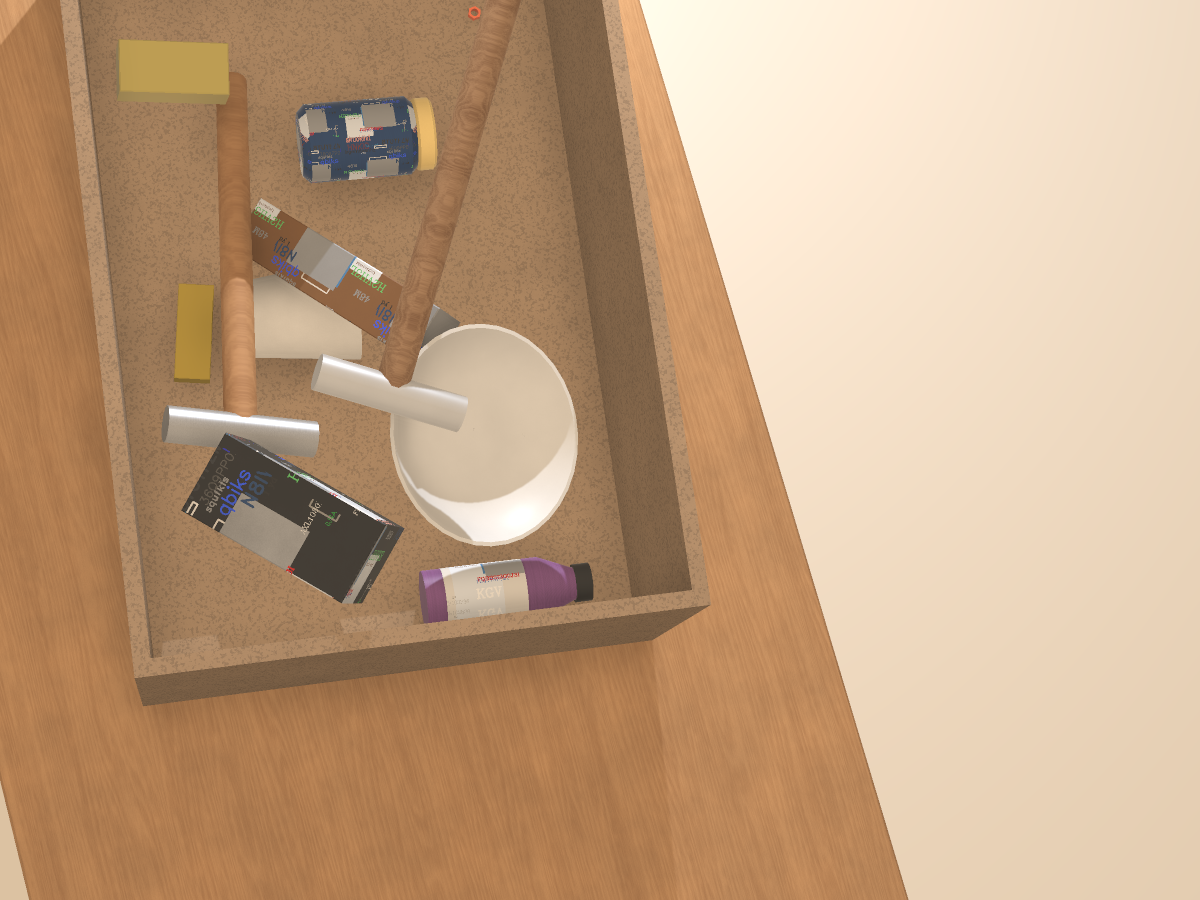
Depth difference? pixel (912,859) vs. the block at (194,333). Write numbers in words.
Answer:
two feet
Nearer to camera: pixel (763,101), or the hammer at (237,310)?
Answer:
the hammer at (237,310)
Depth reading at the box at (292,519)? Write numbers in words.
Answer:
five feet
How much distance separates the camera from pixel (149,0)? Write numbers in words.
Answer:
six feet
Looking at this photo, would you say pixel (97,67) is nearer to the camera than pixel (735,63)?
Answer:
yes
